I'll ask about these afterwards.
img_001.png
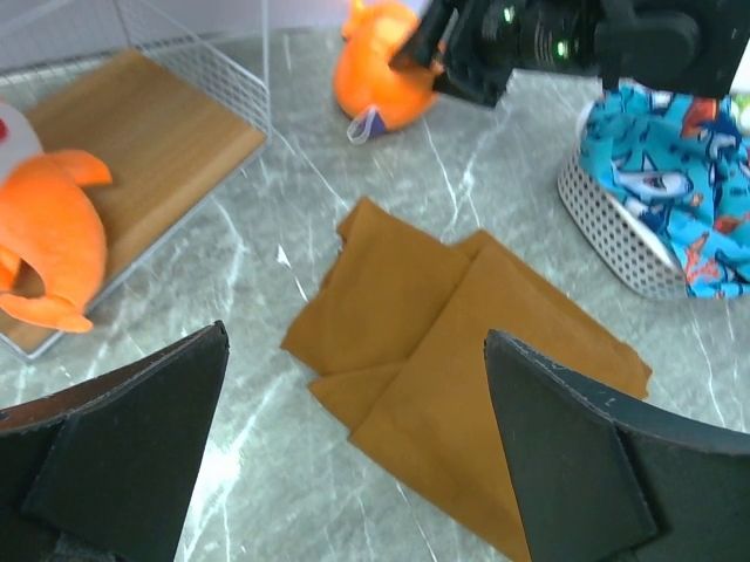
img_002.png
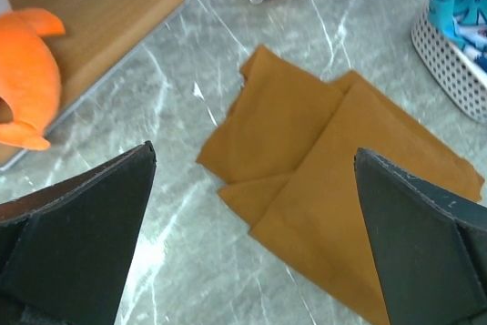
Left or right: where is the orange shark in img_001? left
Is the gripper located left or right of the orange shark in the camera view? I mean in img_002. right
